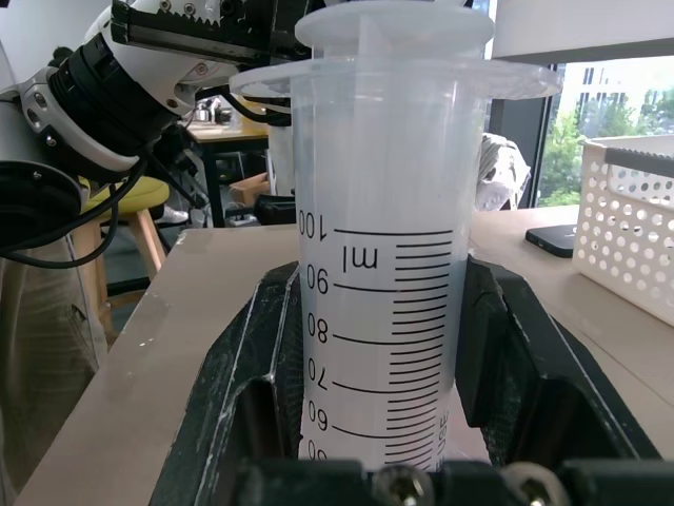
Prompt: I'd like to know the distance between the spot at [423, 464] and the syringe at [378, 316].
A. 0.07 m
B. 0.03 m
C. 0.04 m
D. 0.12 m
Response: C

Prompt: I'd like to know the distance between the spot at [453, 74] and the spot at [419, 259].
A. 0.05 m
B. 0.03 m
Response: B

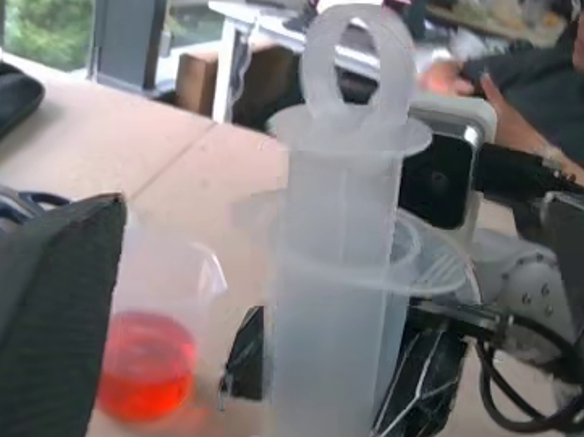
Prompt: I'd like to know the distance between the spot at [442, 366] and the spot at [29, 318].
A. 0.05 m
B. 0.15 m
C. 0.24 m
D. 0.09 m
Response: B

Prompt: I'd like to know the distance between the spot at [361, 292] and the spot at [476, 117].
A. 0.01 m
B. 0.05 m
C. 0.10 m
D. 0.02 m
Response: C

